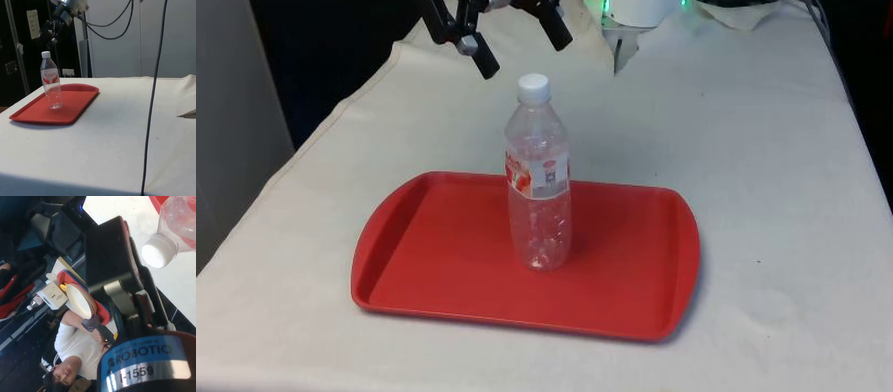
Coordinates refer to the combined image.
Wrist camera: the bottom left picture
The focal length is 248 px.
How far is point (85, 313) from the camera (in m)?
1.437
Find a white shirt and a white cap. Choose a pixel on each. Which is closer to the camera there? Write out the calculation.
White shirt: at (76, 347), depth: about 194.9 cm
White cap: at (156, 250), depth: about 24.7 cm
Comparison: 24.7 < 194.9
Closer to the camera: white cap
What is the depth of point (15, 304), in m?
2.777
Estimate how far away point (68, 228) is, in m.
1.528
